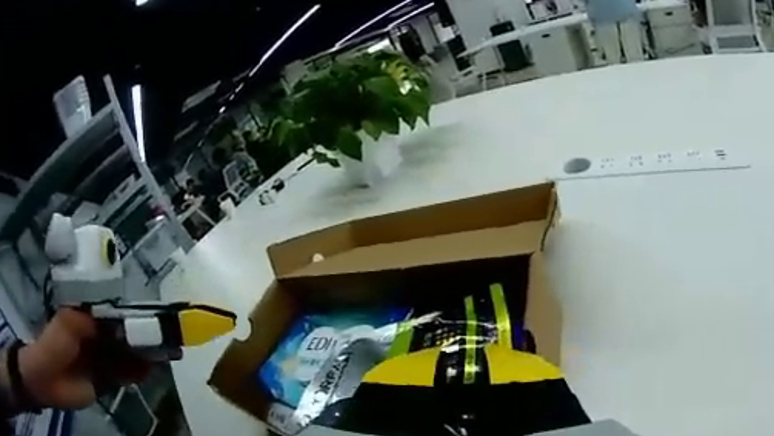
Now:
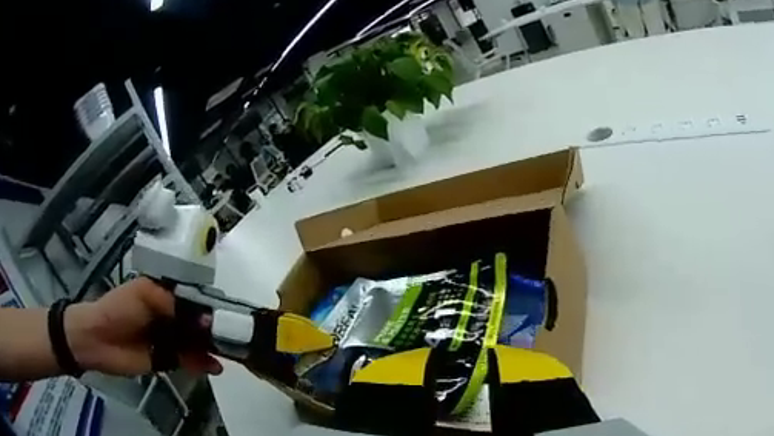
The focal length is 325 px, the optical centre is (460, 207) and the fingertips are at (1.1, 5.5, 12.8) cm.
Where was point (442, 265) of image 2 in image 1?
[420, 296]
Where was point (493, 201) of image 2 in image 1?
[471, 231]
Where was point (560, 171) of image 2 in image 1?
[541, 205]
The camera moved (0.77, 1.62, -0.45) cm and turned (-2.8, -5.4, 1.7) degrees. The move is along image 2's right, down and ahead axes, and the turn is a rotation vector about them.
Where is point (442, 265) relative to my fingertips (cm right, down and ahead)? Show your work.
In image 1: (420, 296)
Lens distortion: too large to triangulate
Depth by eye ≈ 27.1 cm
Right of the camera = (x - centre x) × depth / focal length = (442 - 460) × 27.1 / 325 = -1.5 cm
Down from the camera = (y - centre y) × depth / focal length = (265 - 207) × 27.1 / 325 = 4.8 cm
Offset = (right, down, depth) - fingertips = (-1.5, 4.8, 27.1) - (1.1, 5.5, 12.8) = (-2.6, -0.7, 14.3) cm
Is that point where the fingertips would close? no
